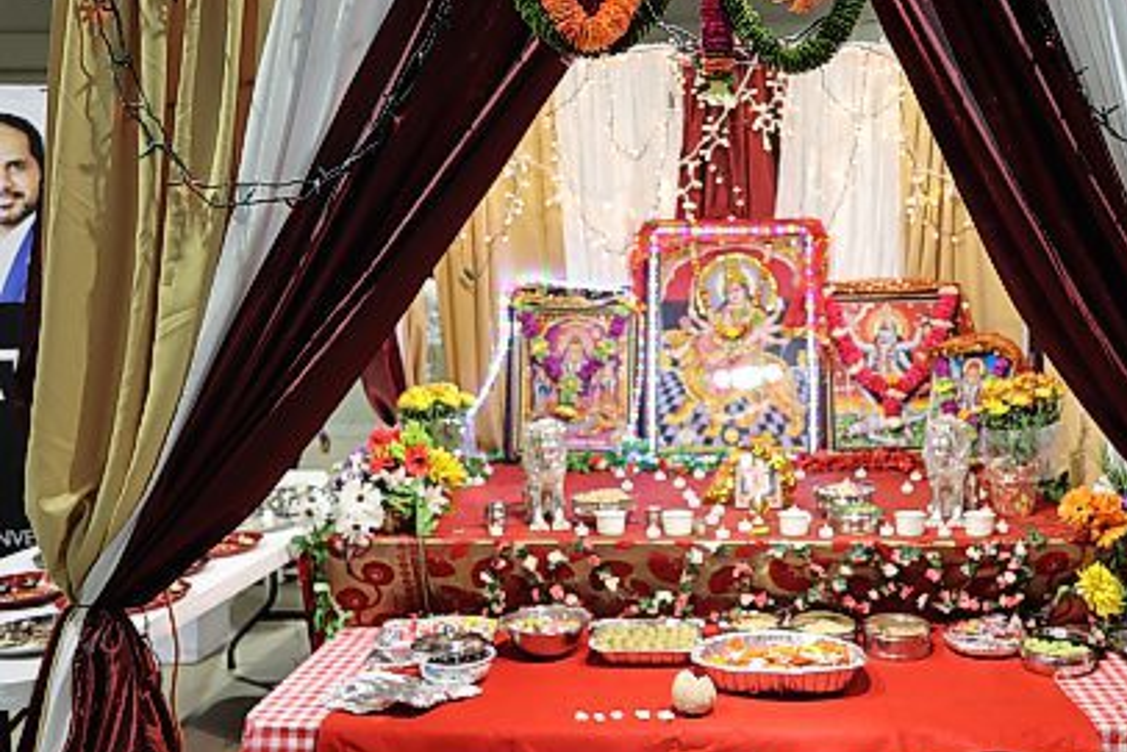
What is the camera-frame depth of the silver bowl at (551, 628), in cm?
321.1
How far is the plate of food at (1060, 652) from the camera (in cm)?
310.2
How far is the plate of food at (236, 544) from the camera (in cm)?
386.3
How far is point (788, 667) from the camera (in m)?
2.94
